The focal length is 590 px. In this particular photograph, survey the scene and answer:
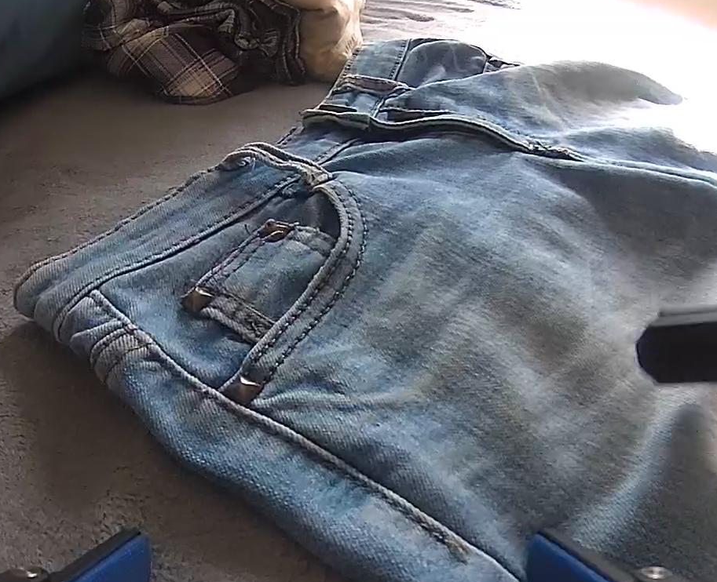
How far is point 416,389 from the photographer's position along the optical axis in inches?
6.50

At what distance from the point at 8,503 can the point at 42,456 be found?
0.02m

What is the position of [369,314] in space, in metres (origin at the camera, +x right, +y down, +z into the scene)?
(0.003, 0.007, 0.185)

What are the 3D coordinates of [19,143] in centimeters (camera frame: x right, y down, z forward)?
(-21.5, -10.5, 32.6)

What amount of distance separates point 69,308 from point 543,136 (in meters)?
0.23

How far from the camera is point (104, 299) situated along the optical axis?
0.17 m

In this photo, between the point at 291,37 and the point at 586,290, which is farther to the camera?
the point at 291,37

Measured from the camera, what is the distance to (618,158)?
26.3 cm

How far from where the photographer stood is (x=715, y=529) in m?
0.13

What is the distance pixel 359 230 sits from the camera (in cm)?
20.4

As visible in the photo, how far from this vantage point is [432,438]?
5.99 inches

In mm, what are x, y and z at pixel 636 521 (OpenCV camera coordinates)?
(74, 57, 133)

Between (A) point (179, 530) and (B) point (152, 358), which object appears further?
(B) point (152, 358)

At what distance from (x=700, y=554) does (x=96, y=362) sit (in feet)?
0.58

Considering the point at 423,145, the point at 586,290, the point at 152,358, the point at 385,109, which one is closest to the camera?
the point at 152,358

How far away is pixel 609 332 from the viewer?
0.589 feet

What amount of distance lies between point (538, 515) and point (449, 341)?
0.198ft

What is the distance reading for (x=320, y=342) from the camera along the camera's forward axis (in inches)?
6.86

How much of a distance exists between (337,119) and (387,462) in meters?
0.19

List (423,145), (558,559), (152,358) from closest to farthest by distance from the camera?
(558,559) → (152,358) → (423,145)

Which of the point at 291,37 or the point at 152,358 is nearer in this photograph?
the point at 152,358

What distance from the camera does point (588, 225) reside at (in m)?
0.22

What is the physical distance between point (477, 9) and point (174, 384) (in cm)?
61.1
